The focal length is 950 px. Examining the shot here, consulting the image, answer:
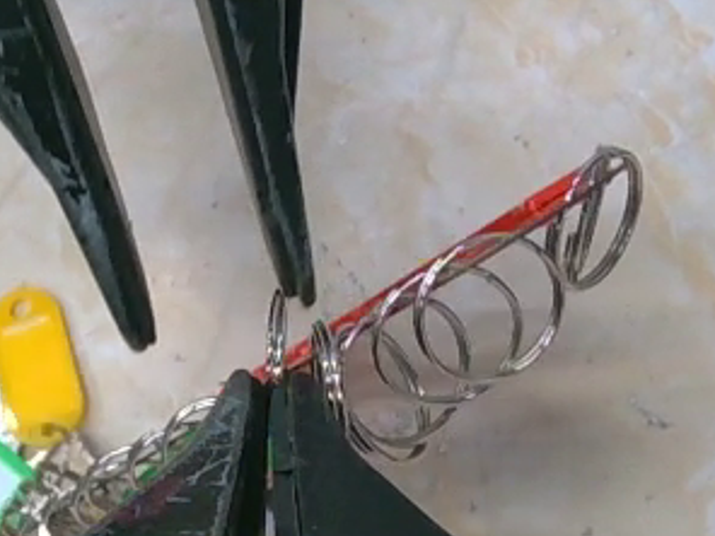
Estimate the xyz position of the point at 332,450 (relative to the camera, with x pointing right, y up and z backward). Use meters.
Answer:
(-0.003, -0.021, -0.108)

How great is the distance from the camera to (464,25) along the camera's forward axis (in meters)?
0.30

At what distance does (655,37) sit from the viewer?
29.3cm

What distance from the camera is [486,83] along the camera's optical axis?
0.951 ft

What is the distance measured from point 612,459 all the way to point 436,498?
0.148 feet

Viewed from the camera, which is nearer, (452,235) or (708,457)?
(708,457)

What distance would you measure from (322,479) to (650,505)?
161mm

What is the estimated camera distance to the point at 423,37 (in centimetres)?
29.8

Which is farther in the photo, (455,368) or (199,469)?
(455,368)

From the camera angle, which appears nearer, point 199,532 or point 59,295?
point 199,532

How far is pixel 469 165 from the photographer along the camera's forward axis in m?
0.28

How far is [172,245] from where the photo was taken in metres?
0.27

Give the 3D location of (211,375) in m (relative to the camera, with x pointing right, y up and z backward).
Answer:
(-0.040, -0.029, -0.256)

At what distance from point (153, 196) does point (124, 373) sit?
55 mm

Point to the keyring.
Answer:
[474,315]

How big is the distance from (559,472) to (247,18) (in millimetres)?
150

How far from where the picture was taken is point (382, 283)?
0.26m

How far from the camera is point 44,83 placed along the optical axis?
13.5 centimetres
